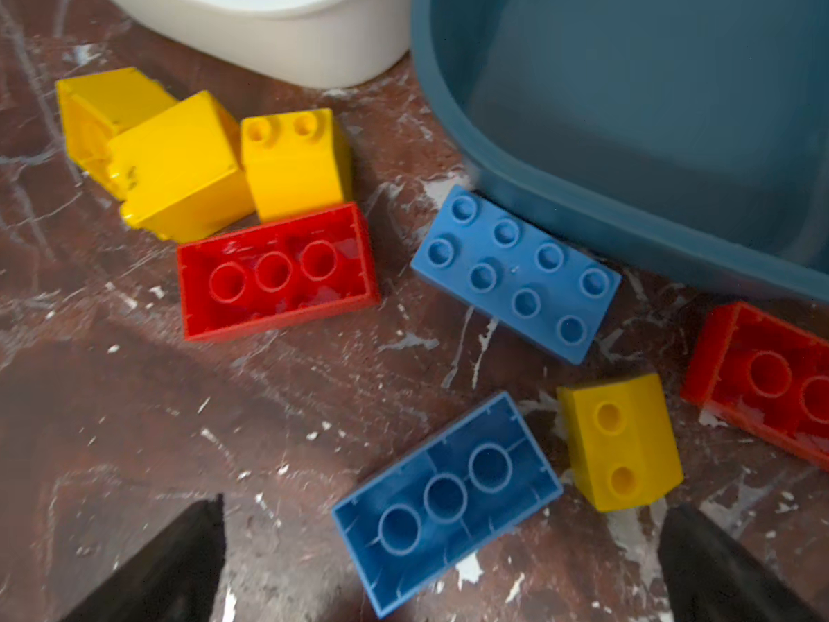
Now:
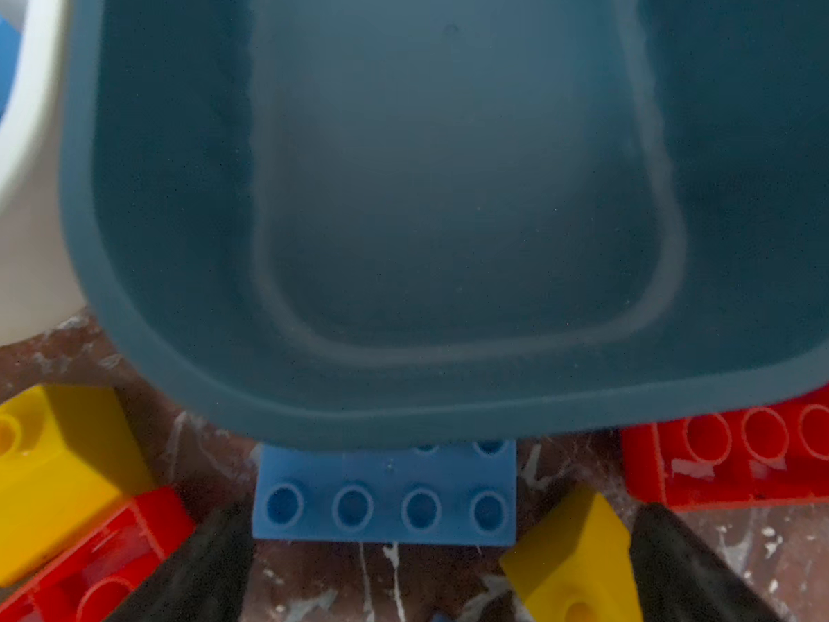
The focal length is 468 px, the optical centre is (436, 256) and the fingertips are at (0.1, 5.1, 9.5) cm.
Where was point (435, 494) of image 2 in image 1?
[539, 299]
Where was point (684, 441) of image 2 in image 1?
[746, 369]
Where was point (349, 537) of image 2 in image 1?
[471, 296]
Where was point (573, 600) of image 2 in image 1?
[608, 402]
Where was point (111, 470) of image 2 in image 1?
[343, 185]
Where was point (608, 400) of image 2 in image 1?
[717, 244]
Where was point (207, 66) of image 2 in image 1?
out of view
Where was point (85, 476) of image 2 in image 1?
[332, 178]
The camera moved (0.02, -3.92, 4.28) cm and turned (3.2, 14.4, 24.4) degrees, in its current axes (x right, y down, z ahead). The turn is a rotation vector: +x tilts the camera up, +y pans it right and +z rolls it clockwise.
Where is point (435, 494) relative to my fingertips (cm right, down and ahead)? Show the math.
In image 1: (539, 299)
Lens distortion: small
With the camera's turn undone = (539, 299) rotated by (-3.2, -14.4, -24.4) degrees = (437, 302)
Disparity in y = 302 - 494 = -192 px
Pixels from centre = 302 - 256 = 46 px
Depth = (focal length × move down - pixels from centre × move ahead) / disparity = (468 × (-3.92) - 46 × 4.28) / (-192) = (-1834.56 - 196.88) / (-192) = -2031.44 / (-192) = 10.6 cm
Right of the camera ≈ 0.0 cm
Down from the camera ≈ 5.0 cm
From the fingertips = (right, down, depth) - fingertips = (0.0, 5.0, 10.6) - (0.1, 5.1, 9.5) = (-0.1, -0.1, 1.1) cm
Between the fingers? maybe
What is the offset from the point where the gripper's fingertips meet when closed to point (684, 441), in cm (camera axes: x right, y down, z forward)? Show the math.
In image 1: (746, 369)
Lens distortion: small
With the camera's turn undone = (746, 369) rotated by (-3.2, -14.4, -24.4) degrees = (623, 281)
Disparity in y = 281 - 441 = -160 px
Pixels from centre = 281 - 256 = 25 px
Depth = (focal length × move down - pixels from centre × move ahead) / disparity = (468 × (-3.92) - 25 × 4.28) / (-160) = (-1834.56 - 107) / (-160) = -1941.56 / (-160) = 12.1 cm
Right of the camera ≈ 6.4 cm
Down from the camera ≈ 4.5 cm
From the fingertips = (right, down, depth) - fingertips = (6.4, 4.5, 12.1) - (0.1, 5.1, 9.5) = (6.3, -0.6, 2.6) cm
Between the fingers? no
